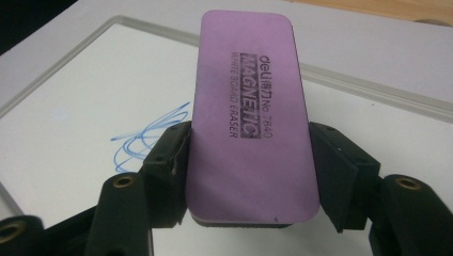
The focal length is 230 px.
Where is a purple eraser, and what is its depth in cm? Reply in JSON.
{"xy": [252, 187], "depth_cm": 8.4}
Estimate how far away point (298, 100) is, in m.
0.10
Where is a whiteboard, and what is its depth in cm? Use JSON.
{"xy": [104, 102], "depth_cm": 25.4}
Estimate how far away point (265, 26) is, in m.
0.13
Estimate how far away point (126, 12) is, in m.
0.38
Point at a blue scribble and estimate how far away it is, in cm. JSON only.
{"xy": [140, 141], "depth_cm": 21.5}
